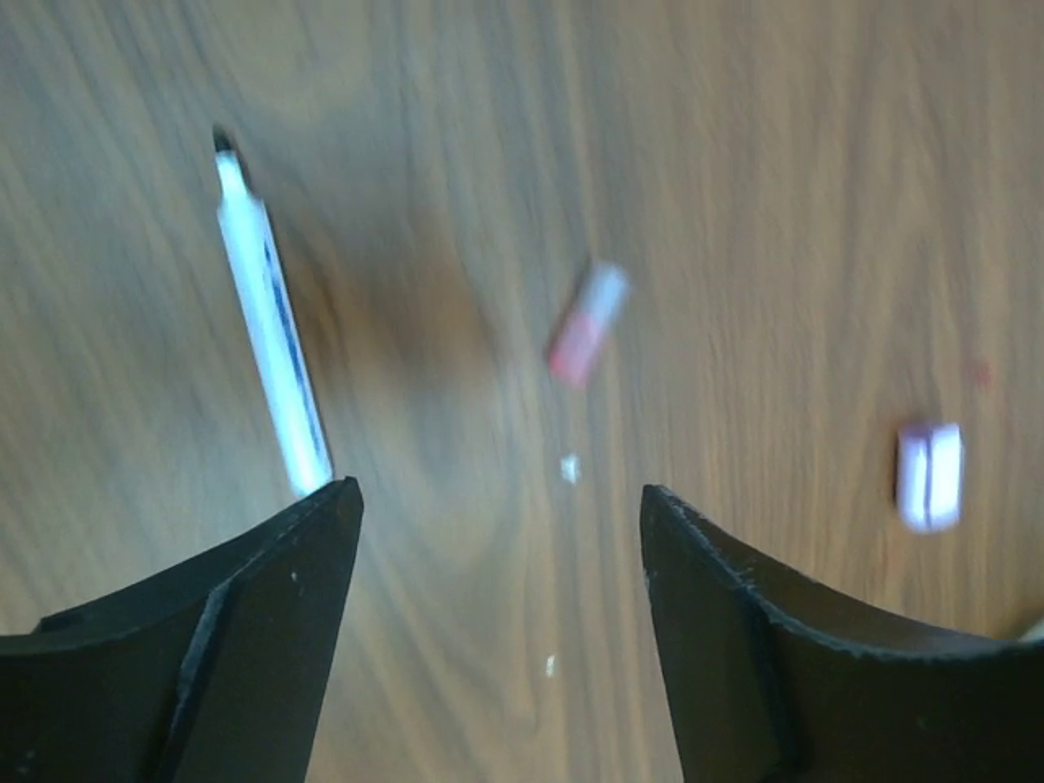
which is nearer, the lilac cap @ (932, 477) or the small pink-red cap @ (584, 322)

The small pink-red cap is the nearer one.

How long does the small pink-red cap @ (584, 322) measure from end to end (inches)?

Best guess, 1.7 inches.

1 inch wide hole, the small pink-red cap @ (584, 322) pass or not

Yes

